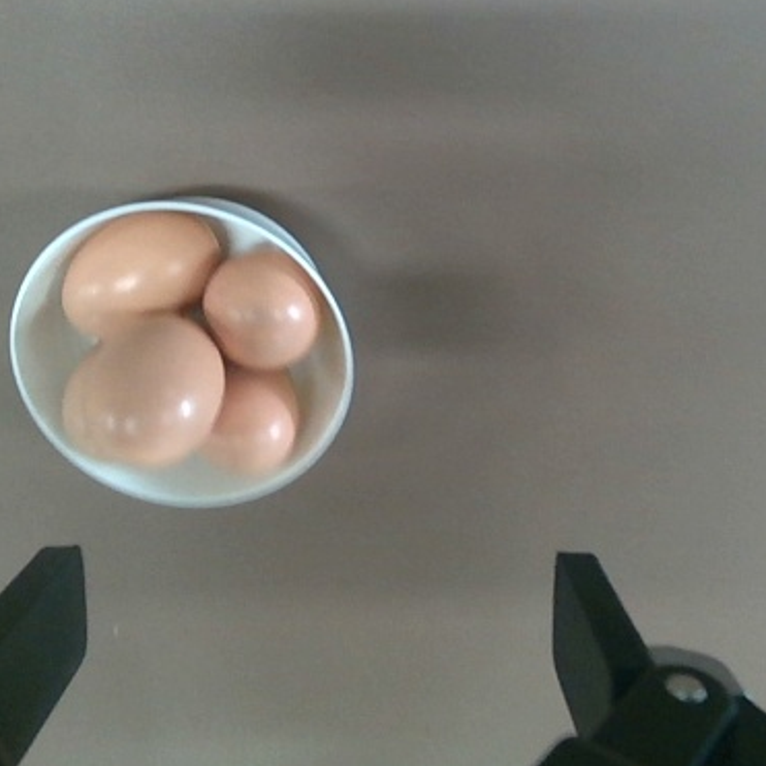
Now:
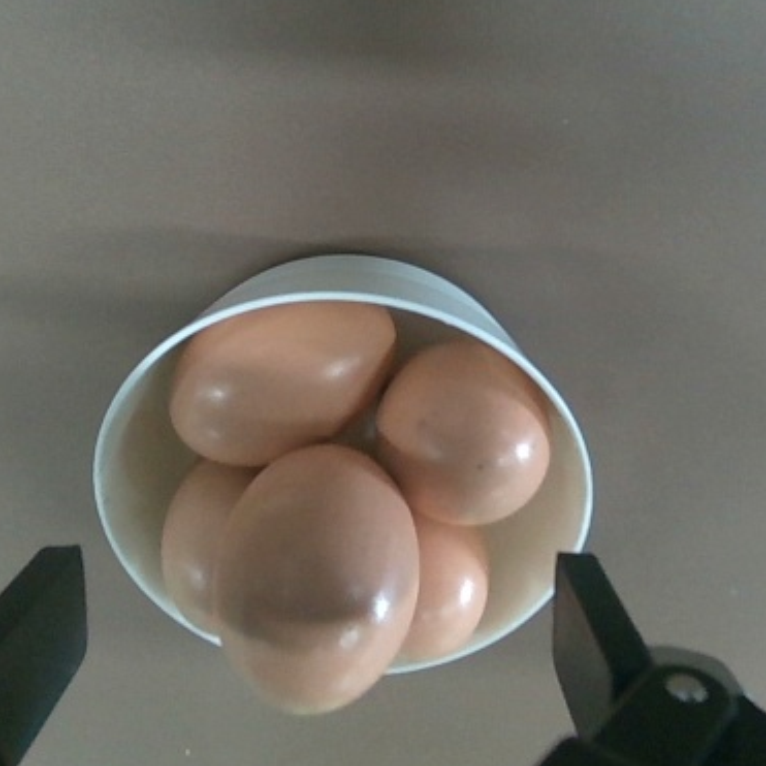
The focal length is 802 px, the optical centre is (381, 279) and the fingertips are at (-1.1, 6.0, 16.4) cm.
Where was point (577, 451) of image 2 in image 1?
[336, 317]
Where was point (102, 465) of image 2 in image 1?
[16, 346]
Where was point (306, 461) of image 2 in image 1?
[148, 323]
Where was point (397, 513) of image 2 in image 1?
[207, 352]
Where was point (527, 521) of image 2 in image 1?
[322, 379]
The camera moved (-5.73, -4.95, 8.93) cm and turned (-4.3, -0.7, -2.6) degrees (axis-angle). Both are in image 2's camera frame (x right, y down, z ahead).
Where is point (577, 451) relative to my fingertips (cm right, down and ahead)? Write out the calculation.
Match in image 1: (336, 317)
Lens distortion: small
Corrected for the turn = (336, 317) rotated by (4.3, 0.7, 2.6) degrees = (346, 255)
Shift in x = 346 - 577 = -231 px
Pixels from centre = 346 - 381 = -35 px
Depth = (focal length * move right - pixels from centre * move ahead) / shift = (802 * (-5.73) - (-35) * 8.93) / (-231) = (-4595.46 - (-312.55)) / (-231) = -4282.91 / (-231) = 18.5 cm
Right of the camera = (x - centre x) * depth / focal length = (577 - 381) * 18.5 / 802 = 4.5 cm
Down from the camera = (y - centre y) * depth / focal length = (451 - 279) * 18.5 / 802 = 4.0 cm
Offset = (right, down, depth) - fingertips = (4.5, 4.0, 18.5) - (-1.1, 6.0, 16.4) = (5.6, -2.0, 2.1) cm
Would the fingertips close on that exact spot? no
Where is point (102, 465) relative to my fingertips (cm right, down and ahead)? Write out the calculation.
Match in image 1: (16, 346)
Lens distortion: small
Corrected for the turn = (16, 346) rotated by (4.3, 0.7, 2.6) degrees = (27, 269)
Shift in y = 269 - 465 = -196 px
Pixels from centre = 269 - 279 = -10 px
Depth = (focal length * move down - pixels from centre * move ahead) / shift = (802 * (-4.95) - (-10) * 8.93) / (-196) = (-3969.9 - (-89.3)) / (-196) = -3880.6 / (-196) = 19.8 cm
Right of the camera = (x - centre x) * depth / focal length = (102 - 381) * 19.8 / 802 = -6.9 cm
Down from the camera = (y - centre y) * depth / focal length = (465 - 279) * 19.8 / 802 = 4.6 cm
Offset = (right, down, depth) - fingertips = (-6.9, 4.6, 19.8) - (-1.1, 6.0, 16.4) = (-5.8, -1.4, 3.4) cm
Would the fingertips close on that exact spot? no
